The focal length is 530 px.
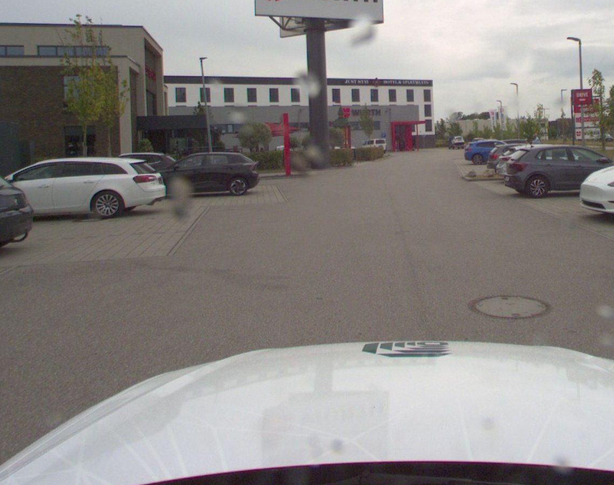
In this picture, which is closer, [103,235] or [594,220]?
[594,220]

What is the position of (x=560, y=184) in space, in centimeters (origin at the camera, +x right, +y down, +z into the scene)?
(703, -148, 1355)

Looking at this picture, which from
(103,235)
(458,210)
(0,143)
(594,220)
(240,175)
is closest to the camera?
(594,220)

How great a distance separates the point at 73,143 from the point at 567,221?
3619cm

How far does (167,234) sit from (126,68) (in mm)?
24274

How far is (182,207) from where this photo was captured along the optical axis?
51.5 feet

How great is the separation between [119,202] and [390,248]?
8.24 metres

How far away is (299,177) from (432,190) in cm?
1064

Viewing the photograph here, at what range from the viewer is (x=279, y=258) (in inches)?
305

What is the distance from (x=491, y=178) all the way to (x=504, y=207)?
8992 millimetres

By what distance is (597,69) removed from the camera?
28.9 m

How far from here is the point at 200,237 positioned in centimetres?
989

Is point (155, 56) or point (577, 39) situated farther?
point (155, 56)

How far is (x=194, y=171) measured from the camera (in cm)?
1846

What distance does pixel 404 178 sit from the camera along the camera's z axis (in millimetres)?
24044

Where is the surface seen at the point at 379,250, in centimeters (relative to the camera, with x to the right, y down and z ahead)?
(111, 12, 784)

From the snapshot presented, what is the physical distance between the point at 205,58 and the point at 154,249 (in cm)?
1954

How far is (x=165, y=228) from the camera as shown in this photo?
11.5 metres

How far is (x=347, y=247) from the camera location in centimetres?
828

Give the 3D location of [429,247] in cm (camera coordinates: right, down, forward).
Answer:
(188, 8, 784)

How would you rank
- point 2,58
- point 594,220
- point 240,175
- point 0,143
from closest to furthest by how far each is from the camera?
point 594,220 → point 240,175 → point 0,143 → point 2,58

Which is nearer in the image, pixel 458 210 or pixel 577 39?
pixel 458 210

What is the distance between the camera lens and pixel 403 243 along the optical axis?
8.22m
